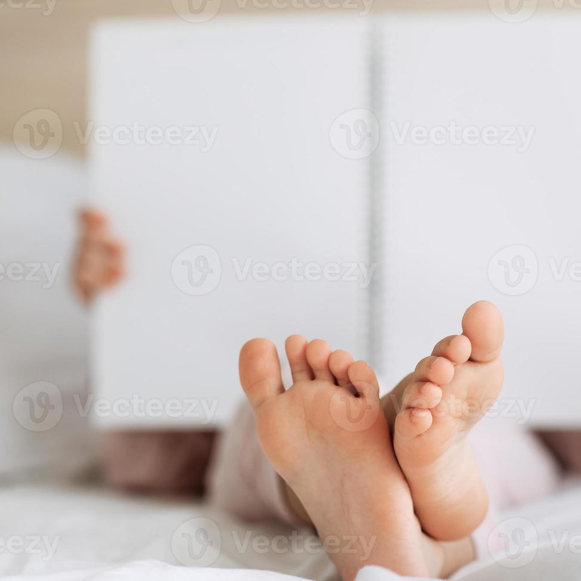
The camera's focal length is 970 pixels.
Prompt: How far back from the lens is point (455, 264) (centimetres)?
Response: 72.4

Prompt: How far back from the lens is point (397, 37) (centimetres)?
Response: 73.9

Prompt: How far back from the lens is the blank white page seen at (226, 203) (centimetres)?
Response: 72.9

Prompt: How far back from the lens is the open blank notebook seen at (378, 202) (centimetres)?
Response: 73.7

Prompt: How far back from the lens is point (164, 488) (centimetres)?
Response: 75.6

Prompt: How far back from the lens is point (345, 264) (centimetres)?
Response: 73.5

